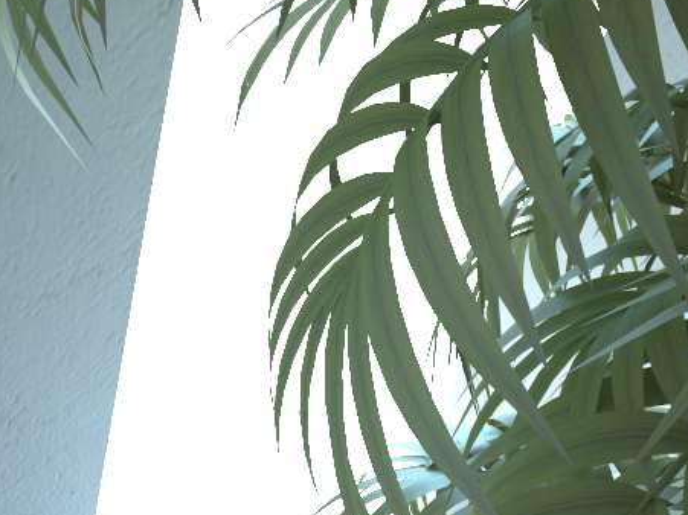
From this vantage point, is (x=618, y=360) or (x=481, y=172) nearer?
(x=481, y=172)

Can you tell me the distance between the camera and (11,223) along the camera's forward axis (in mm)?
1466

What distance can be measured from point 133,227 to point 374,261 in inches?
48.0

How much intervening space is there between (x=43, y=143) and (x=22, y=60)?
11cm

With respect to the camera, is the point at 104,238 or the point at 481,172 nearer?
the point at 481,172

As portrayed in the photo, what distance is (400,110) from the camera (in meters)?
0.42

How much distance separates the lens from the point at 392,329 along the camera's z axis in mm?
371

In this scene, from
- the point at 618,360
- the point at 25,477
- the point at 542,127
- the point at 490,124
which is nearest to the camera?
the point at 542,127

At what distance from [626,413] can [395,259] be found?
197cm

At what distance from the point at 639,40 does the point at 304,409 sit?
0.16m

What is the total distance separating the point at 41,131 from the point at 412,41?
3.37 ft

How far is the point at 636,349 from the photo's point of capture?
0.41 meters

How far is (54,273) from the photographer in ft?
5.11

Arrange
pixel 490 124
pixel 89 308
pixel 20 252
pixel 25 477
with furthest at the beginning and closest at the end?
pixel 490 124 → pixel 25 477 → pixel 89 308 → pixel 20 252

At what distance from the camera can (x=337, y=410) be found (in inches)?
15.6

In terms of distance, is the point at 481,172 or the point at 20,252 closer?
the point at 481,172

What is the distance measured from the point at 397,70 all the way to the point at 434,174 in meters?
1.80

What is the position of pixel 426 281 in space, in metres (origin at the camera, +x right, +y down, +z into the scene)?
(0.02, 0.01, 0.37)

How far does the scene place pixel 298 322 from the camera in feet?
1.42

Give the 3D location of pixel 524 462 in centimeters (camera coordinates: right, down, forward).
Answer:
(5, 6, 40)

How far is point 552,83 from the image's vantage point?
1.93 metres

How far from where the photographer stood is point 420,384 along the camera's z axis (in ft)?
1.19

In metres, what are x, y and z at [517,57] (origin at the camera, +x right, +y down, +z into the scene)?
(0.05, -0.06, 0.38)
